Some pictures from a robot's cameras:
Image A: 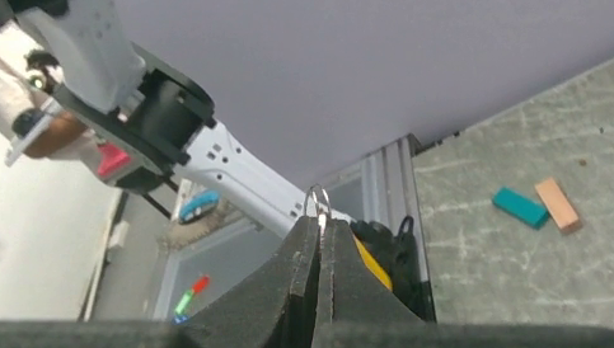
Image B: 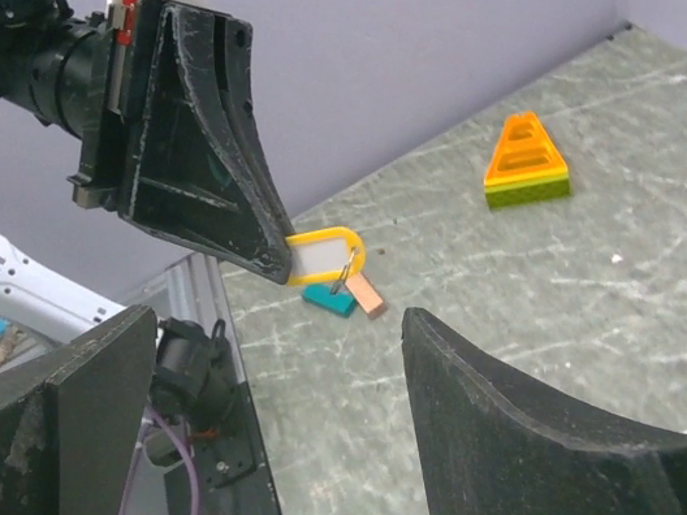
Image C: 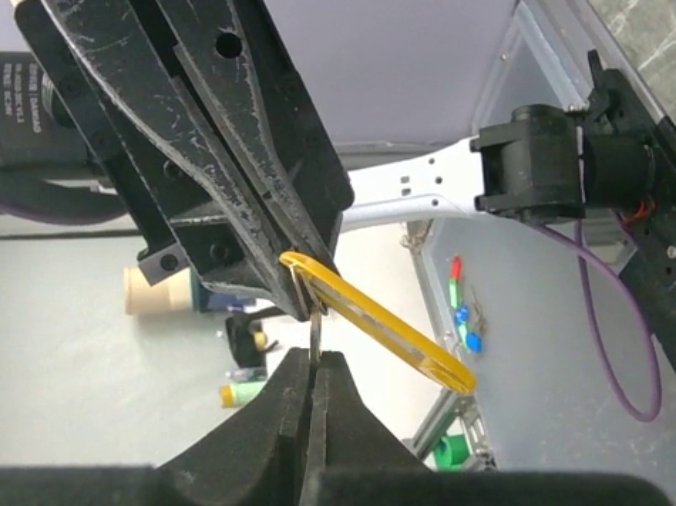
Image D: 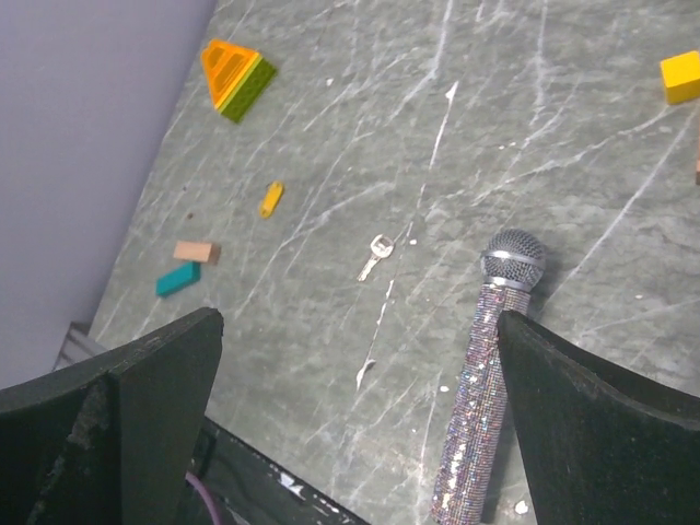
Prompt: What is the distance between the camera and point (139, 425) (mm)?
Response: ~102 millimetres

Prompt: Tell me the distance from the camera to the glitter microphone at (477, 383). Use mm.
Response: ~356 millimetres

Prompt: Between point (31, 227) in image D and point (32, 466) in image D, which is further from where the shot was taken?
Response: Point (31, 227) in image D

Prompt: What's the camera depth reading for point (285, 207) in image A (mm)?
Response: ~572 millimetres

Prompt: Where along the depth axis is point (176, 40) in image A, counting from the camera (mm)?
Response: ~787 millimetres

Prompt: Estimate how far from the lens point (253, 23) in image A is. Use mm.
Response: ~763 millimetres

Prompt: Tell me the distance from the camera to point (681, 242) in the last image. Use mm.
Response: ~336 millimetres

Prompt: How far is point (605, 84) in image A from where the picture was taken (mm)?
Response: ~713 millimetres

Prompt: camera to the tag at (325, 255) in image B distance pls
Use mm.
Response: ~244 millimetres

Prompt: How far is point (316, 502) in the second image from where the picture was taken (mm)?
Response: ~573 millimetres

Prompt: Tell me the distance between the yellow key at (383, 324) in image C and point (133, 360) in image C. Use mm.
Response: ~3028 millimetres

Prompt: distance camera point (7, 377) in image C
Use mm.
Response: ~2827 millimetres

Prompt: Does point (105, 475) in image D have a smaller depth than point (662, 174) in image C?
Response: Yep

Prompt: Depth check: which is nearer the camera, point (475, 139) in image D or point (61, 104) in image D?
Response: Point (475, 139) in image D

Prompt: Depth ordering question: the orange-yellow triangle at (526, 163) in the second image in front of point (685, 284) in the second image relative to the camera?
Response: Nope

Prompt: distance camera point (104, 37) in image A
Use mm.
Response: ~449 millimetres

